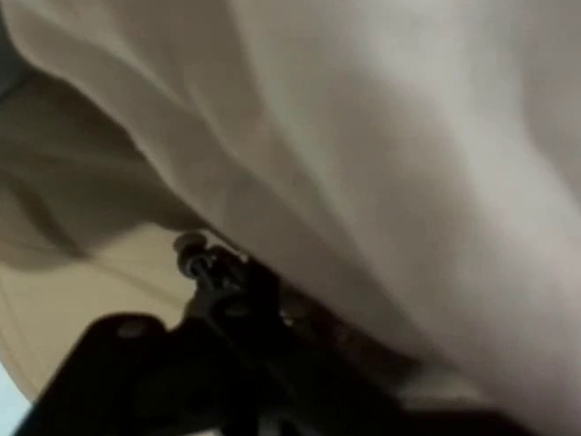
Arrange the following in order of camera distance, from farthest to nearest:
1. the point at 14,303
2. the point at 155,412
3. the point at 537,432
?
the point at 14,303 → the point at 155,412 → the point at 537,432

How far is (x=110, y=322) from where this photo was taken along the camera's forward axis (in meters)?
0.116

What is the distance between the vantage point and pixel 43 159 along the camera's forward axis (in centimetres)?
19.2

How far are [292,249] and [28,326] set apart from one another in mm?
139

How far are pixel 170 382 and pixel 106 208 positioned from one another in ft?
0.314

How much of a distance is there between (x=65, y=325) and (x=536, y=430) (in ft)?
0.575

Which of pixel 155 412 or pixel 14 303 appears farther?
pixel 14 303

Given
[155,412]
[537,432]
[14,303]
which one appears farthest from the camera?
[14,303]

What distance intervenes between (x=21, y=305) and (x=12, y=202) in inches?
1.62

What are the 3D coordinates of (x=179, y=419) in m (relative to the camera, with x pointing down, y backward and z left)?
(0.036, -0.118, 0.020)

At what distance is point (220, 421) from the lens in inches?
4.77

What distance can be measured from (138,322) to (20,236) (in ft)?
0.361

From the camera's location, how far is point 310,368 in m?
0.097

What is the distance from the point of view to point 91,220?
0.201 metres

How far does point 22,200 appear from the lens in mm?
200

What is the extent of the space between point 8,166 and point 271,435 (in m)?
0.133

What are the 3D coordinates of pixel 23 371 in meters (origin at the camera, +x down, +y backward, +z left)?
(0.056, -0.238, 0.097)

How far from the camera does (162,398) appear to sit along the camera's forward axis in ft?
0.373

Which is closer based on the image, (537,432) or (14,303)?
(537,432)

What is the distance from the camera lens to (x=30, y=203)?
20.1 cm

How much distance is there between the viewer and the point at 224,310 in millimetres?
122

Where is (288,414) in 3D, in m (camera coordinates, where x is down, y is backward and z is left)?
(0.028, -0.093, 0.000)
